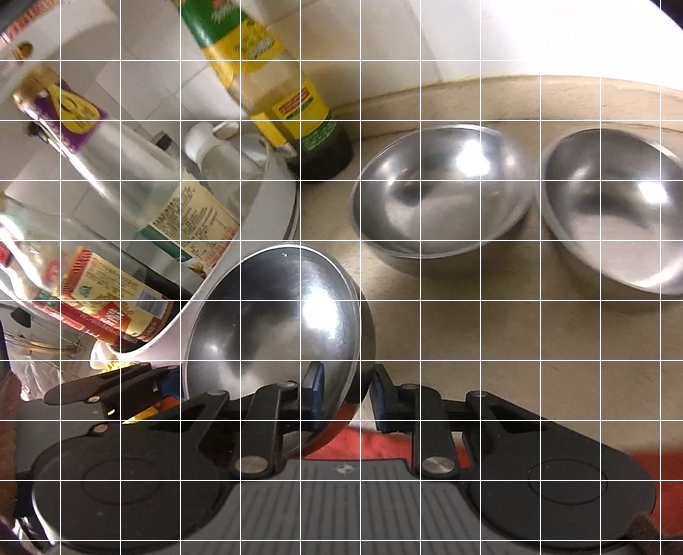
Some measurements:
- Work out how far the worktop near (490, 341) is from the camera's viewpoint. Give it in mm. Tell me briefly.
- Estimated at 165 millimetres.
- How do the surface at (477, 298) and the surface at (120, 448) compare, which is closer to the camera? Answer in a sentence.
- The surface at (120, 448) is nearer the lens.
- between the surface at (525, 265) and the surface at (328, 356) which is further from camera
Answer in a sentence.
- The surface at (525, 265) lies farther out.
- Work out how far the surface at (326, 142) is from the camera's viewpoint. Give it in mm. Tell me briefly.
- About 280 millimetres from the camera.
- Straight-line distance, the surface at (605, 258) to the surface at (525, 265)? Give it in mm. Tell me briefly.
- 56 millimetres
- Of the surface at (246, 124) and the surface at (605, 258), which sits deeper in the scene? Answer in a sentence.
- It would be the surface at (246, 124).
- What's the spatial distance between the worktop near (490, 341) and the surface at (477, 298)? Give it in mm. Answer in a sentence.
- It comes to 29 millimetres.
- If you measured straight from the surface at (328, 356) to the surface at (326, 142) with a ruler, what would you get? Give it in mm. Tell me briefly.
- roughly 218 millimetres
